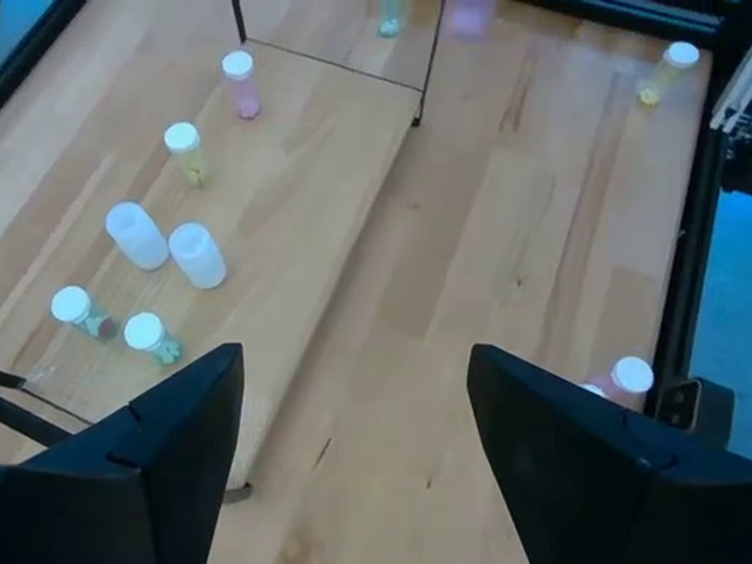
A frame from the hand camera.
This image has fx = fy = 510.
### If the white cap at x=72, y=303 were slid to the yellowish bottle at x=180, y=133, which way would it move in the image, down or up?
up

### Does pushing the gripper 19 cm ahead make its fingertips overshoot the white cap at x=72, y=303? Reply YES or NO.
NO.

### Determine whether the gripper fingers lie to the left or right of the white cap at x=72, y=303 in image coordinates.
right

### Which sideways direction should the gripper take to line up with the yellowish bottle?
left

